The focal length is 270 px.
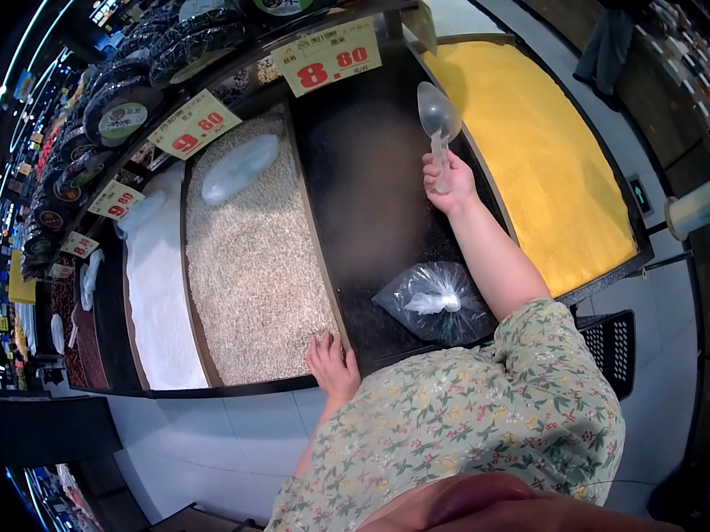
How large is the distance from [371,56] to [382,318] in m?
0.563

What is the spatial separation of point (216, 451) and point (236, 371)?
2030mm

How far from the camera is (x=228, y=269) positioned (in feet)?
2.050

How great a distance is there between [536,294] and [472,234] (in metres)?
0.137

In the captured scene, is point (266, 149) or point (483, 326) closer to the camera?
point (483, 326)

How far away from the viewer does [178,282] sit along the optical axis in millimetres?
675

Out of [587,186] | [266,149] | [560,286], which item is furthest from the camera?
[266,149]

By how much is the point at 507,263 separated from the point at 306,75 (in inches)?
21.25

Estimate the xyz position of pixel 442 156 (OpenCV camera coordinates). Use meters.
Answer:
(0.148, -0.187, 0.426)

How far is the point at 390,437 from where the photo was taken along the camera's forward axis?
0.240m

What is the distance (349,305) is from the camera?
0.547 meters

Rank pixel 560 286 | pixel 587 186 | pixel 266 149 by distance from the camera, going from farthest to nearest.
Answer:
pixel 266 149
pixel 560 286
pixel 587 186

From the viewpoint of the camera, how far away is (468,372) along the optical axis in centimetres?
27.6

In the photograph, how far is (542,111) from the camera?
1.373ft

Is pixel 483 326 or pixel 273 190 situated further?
pixel 273 190

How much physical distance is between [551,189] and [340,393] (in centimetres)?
58.4

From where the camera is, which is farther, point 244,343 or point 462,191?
point 244,343

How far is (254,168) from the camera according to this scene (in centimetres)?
59.1

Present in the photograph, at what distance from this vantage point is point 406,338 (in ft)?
1.653

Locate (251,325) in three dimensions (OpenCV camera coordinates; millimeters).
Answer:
(-240, 137, 590)

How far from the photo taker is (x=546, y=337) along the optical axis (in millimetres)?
249

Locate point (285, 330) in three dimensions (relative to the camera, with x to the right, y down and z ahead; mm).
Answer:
(-157, 146, 592)

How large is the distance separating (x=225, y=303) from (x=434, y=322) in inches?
19.13
